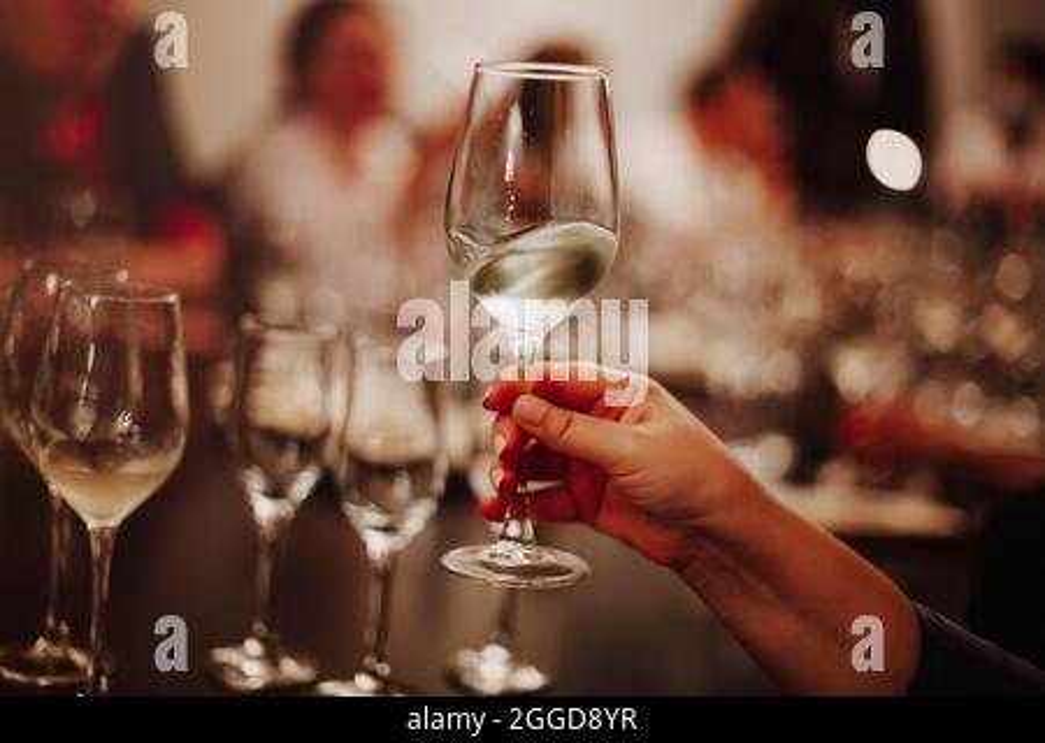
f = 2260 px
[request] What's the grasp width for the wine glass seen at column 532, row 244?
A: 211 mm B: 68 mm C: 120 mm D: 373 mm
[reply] B
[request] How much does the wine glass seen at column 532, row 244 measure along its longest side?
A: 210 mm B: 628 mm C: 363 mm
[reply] A
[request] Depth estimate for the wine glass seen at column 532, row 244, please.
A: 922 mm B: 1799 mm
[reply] A
